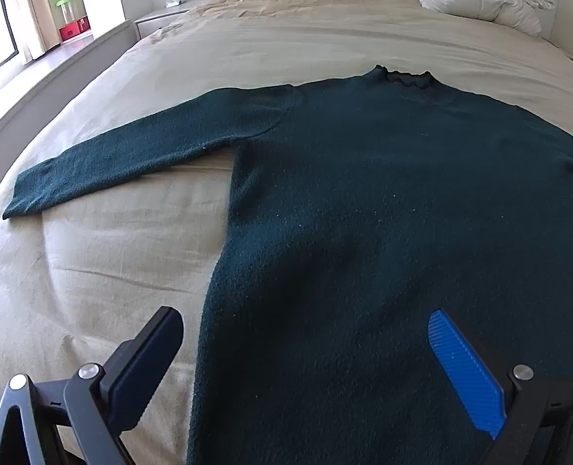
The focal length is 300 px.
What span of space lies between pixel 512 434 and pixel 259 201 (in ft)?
0.823

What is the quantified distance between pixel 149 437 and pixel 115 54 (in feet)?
6.827

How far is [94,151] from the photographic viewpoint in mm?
337

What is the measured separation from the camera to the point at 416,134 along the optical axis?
12.32 inches

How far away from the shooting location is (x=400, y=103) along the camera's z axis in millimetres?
359

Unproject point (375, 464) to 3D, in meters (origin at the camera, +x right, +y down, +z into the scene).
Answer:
(0.051, 0.144, 0.136)

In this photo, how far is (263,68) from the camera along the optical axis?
1.534 ft

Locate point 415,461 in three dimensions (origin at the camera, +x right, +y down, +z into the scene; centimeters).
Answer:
(7.7, 14.5, 13.3)

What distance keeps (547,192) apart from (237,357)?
365 mm

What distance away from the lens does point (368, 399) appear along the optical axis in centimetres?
16.4

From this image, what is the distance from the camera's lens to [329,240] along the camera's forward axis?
0.234m

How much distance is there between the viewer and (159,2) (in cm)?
169.6

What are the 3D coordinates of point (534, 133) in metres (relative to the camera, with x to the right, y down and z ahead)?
(0.371, -0.146, 0.315)

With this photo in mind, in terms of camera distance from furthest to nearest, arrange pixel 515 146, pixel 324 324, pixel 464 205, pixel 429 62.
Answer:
pixel 429 62 > pixel 515 146 > pixel 464 205 > pixel 324 324

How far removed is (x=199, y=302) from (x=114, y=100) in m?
0.456

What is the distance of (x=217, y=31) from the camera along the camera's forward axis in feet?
2.201

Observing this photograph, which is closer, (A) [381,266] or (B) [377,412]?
(B) [377,412]

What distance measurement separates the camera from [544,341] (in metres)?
0.159

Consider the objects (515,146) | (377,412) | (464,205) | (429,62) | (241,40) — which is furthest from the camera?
(241,40)

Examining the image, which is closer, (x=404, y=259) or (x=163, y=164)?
(x=404, y=259)

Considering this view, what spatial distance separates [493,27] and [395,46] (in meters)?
0.750

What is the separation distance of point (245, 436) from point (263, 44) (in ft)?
2.207

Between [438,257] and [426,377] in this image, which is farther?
[438,257]
